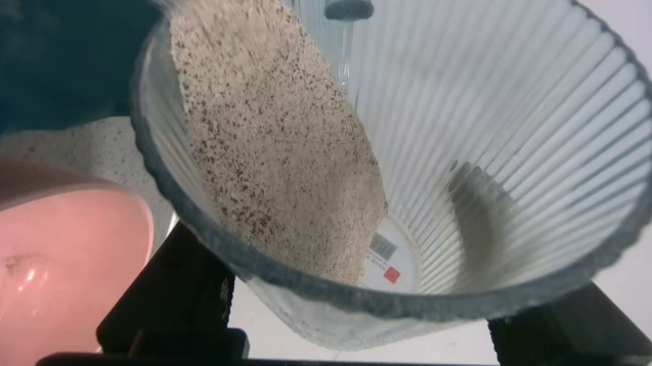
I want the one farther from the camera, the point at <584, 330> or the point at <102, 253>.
the point at <102, 253>

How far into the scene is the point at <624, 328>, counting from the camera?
about 6.8 centimetres

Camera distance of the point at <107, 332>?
about 6.4 centimetres

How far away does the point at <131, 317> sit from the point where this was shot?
about 6.7 centimetres

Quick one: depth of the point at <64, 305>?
about 17.3 centimetres

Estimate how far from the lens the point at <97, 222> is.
about 15.7 centimetres

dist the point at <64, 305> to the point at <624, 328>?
about 22.9 centimetres

